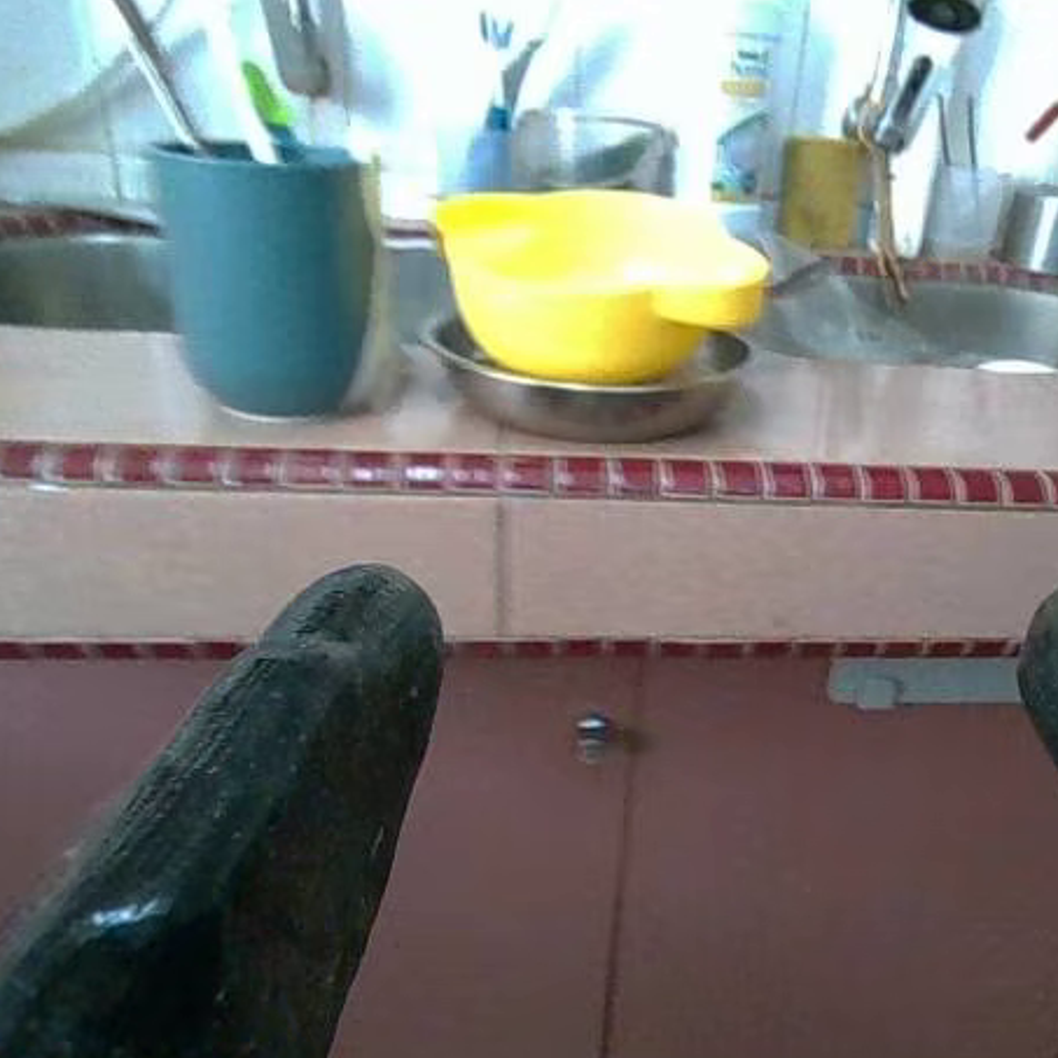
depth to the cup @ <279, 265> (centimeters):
32.5
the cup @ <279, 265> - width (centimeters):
7.7
